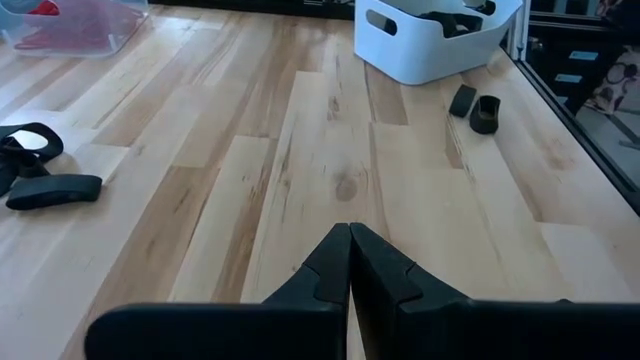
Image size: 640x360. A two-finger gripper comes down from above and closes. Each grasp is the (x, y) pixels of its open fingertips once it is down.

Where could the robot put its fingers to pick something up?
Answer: [[461, 128], [502, 107]]

